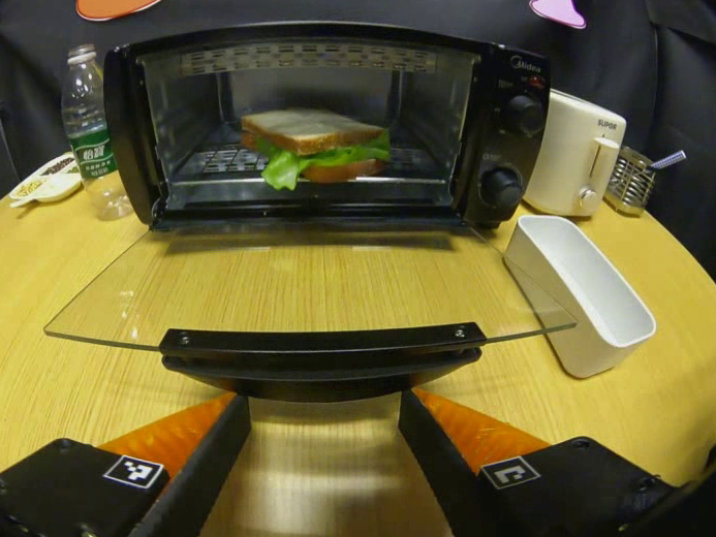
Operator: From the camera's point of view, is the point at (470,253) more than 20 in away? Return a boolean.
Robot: False
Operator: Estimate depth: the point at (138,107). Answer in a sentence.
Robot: It's roughly 6.8 in from the lens.
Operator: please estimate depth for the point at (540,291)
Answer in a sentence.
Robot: I'd say 8.2 in.
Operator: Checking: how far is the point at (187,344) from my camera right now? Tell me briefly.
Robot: About 4.1 in from the camera.
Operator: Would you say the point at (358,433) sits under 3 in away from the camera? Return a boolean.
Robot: False
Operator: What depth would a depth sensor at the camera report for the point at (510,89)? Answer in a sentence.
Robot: It's about 7.3 in away.
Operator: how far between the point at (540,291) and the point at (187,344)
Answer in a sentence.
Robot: I'd say 8.6 in.
